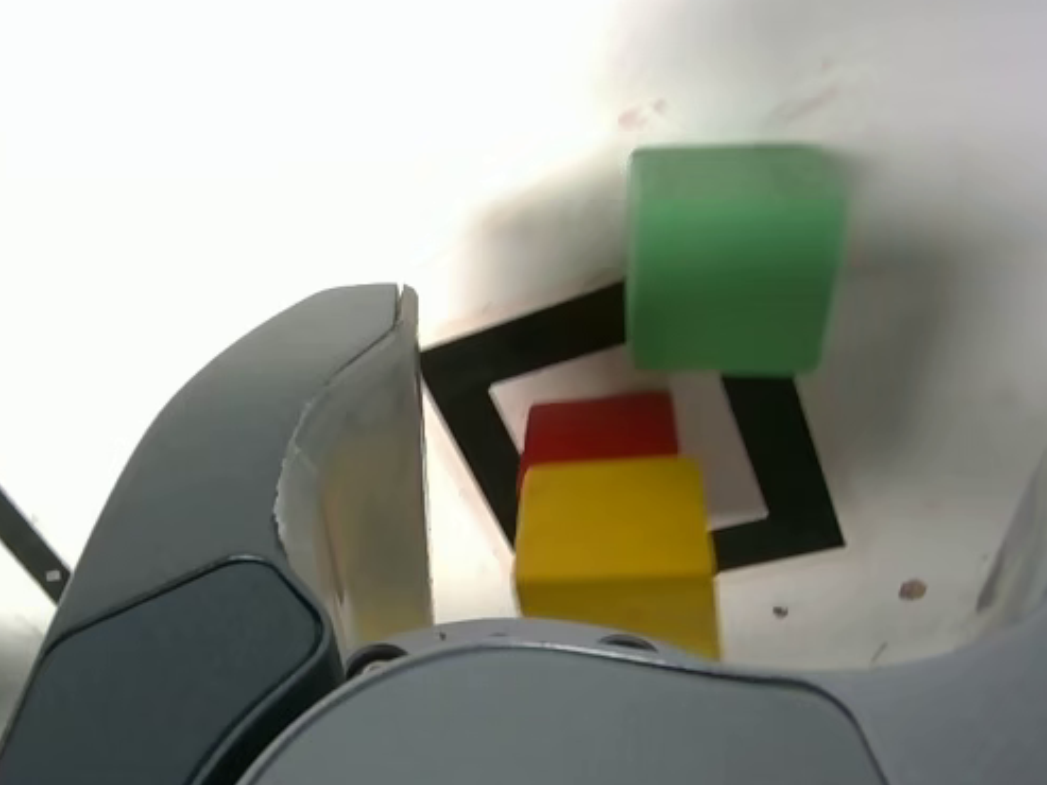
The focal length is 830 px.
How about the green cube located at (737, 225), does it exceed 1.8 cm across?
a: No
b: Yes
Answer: b
